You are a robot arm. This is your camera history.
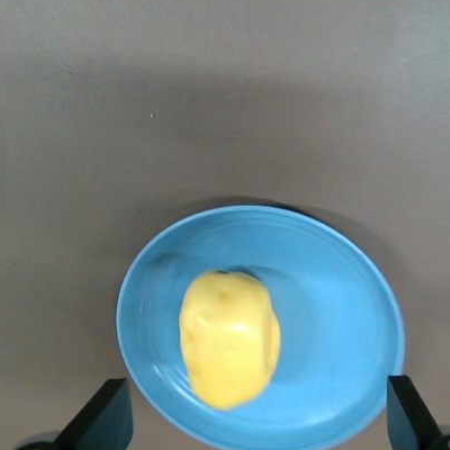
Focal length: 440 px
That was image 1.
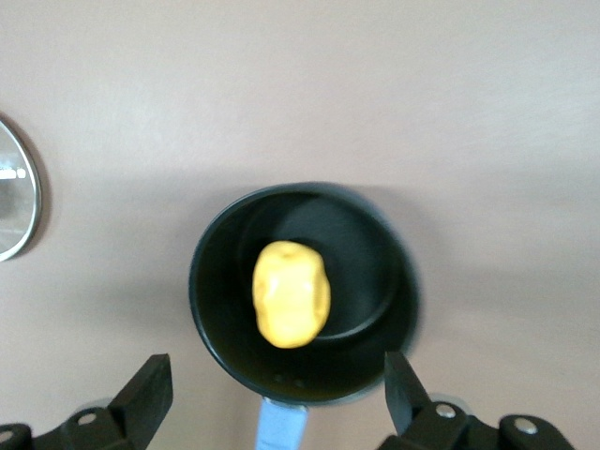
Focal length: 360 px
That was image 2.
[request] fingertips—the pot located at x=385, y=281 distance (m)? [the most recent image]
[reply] approximately 0.182 m
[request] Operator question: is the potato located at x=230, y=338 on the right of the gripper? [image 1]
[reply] no
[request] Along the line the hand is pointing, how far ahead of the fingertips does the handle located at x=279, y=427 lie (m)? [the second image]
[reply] approximately 0.104 m
